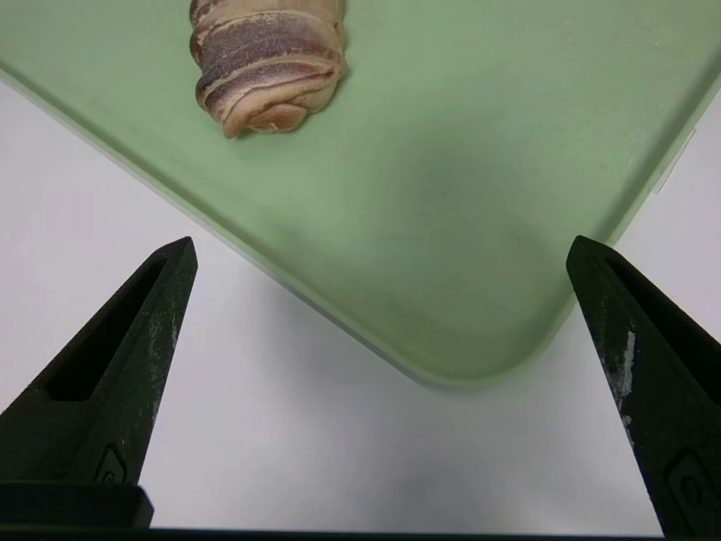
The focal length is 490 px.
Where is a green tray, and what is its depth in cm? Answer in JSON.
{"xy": [493, 141], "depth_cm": 20.6}
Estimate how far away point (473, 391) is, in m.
0.186
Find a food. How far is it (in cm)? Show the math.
Position in the image: (265, 42)
Edges: (202, 69), (345, 69)
Size in pixels = 345 - 202 = 143 px
Physical size ≈ 6.1 cm
Distance from the camera = focal length * physical size / size in pixels = 490 * 6.1 / 143 = 20.9 cm
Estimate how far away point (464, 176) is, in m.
0.205
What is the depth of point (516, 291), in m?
0.189
